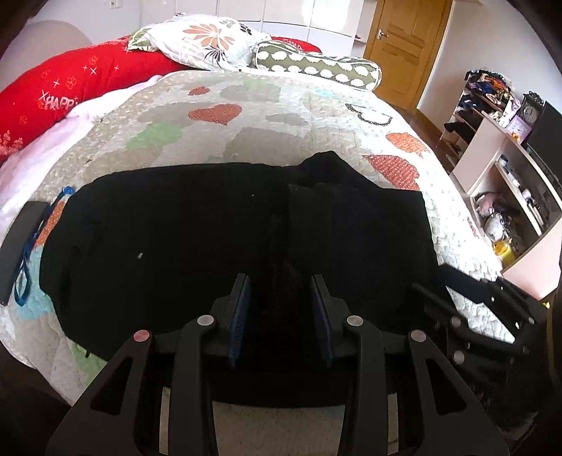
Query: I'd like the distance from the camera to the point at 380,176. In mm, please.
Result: It's 257 mm away.
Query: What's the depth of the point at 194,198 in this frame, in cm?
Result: Estimated at 16.5 cm.
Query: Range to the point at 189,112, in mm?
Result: Its depth is about 318 mm.
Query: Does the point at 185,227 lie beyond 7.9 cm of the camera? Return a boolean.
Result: True
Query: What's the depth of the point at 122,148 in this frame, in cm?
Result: 24.6 cm, roughly.
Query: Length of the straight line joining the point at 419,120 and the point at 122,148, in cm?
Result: Straight line: 317.0 cm.
